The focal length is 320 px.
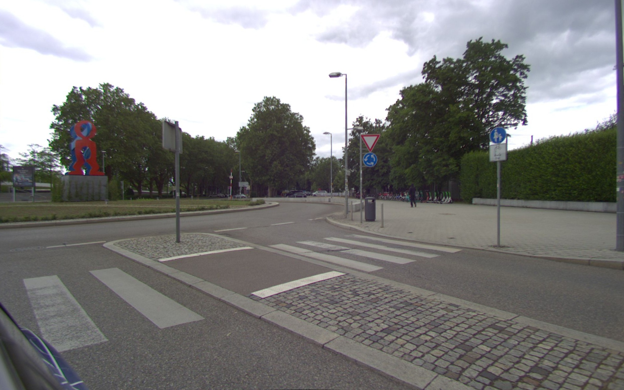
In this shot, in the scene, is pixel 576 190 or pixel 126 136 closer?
pixel 576 190

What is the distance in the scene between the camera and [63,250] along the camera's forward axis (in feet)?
28.7

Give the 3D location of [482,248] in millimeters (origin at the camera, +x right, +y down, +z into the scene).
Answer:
(4333, 1316, 8004)

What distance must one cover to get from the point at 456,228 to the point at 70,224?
16678 mm

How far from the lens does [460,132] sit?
28.8 m

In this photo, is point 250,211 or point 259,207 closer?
point 250,211

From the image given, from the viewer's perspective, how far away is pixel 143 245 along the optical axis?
363 inches

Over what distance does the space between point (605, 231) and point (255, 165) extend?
58.6 metres

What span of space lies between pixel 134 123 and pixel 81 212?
5052 centimetres

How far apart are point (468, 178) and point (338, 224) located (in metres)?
17.9

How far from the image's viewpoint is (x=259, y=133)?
67.4m

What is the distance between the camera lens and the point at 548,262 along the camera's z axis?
6.54 metres

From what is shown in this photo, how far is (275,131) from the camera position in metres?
64.4

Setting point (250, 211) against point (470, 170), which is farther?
point (470, 170)

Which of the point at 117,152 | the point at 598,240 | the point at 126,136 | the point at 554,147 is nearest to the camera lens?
the point at 598,240

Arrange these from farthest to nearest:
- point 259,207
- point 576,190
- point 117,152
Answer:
1. point 117,152
2. point 259,207
3. point 576,190

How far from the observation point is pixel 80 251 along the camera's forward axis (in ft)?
28.5

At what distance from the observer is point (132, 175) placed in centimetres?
7395

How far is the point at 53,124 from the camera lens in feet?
208

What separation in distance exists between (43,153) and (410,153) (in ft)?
283

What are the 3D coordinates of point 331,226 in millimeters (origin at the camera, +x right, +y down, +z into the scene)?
(1089, 1370, 14162)

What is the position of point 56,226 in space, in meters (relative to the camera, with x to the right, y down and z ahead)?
(-11.26, 1.42, 14.57)

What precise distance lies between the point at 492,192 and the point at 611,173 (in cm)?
867
